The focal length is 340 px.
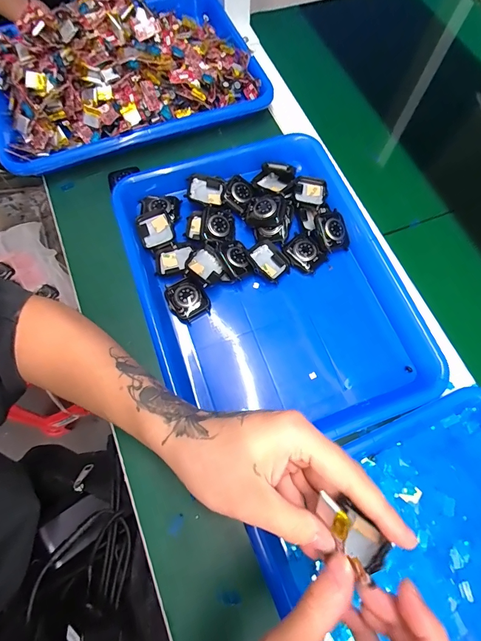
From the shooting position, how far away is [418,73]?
0.70 meters

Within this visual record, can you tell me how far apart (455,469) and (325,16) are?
2.317 feet

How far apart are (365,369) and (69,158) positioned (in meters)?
0.40

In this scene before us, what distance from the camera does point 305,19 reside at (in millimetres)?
569

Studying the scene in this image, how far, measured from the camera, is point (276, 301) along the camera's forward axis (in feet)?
1.18

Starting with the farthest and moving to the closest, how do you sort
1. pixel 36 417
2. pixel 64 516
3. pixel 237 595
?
pixel 36 417 > pixel 64 516 > pixel 237 595

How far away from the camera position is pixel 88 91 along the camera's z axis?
0.41 metres

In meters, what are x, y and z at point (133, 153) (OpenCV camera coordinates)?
(-0.132, -0.208, 0.430)

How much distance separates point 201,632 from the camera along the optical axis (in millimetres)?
262

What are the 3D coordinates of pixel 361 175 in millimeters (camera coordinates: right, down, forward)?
(311, -371, 875)

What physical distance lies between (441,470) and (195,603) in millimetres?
237

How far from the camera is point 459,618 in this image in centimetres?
26.3

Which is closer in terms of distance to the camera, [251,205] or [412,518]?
[412,518]

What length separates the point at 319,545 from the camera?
0.664 feet

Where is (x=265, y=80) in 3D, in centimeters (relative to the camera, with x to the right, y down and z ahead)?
(3.2, -29.5, 42.4)

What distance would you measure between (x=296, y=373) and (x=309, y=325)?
2.14 inches

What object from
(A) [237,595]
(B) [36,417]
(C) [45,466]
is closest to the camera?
(A) [237,595]

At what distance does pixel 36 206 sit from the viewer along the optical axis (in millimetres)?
1267

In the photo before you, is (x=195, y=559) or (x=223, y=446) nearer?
(x=223, y=446)

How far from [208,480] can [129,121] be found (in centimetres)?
40.2

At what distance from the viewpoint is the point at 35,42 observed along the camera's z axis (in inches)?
16.49

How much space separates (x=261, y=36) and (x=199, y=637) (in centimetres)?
77.0

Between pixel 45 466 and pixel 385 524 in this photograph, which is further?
pixel 45 466
